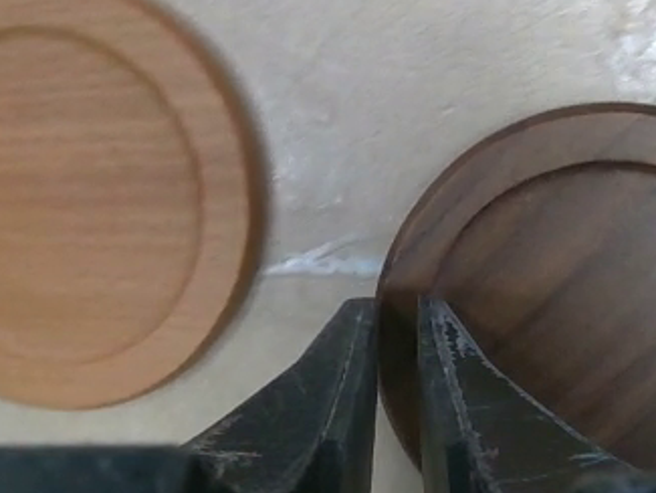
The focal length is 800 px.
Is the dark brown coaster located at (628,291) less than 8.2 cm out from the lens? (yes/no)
No.
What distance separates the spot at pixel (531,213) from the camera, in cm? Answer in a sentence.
In this image, the depth of the spot at pixel (531,213) is roughly 14.1 cm.
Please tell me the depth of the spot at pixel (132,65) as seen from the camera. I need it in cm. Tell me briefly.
The depth of the spot at pixel (132,65) is 15.7 cm.
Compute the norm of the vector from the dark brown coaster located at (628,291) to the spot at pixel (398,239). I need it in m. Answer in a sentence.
Measured in 3D, the distance from the dark brown coaster located at (628,291) to the spot at pixel (398,239) is 0.043 m.
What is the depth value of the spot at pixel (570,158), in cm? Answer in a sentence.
From where the picture was taken, the spot at pixel (570,158) is about 13.6 cm away.
